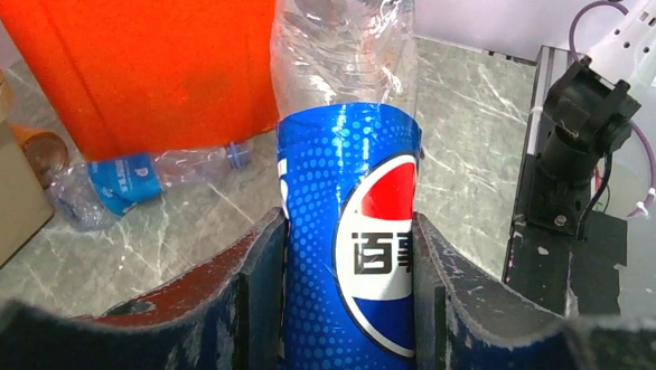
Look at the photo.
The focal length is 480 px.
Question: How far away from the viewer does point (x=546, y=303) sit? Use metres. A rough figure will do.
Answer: about 0.46m

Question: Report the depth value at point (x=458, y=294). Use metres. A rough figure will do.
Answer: about 0.08m

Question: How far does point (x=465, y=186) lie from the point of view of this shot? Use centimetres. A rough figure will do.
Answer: about 57cm

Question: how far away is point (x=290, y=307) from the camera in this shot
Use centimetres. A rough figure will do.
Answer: about 13cm

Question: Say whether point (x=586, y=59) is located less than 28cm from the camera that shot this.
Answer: nope

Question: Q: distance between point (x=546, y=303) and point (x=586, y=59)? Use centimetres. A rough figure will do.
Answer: about 25cm

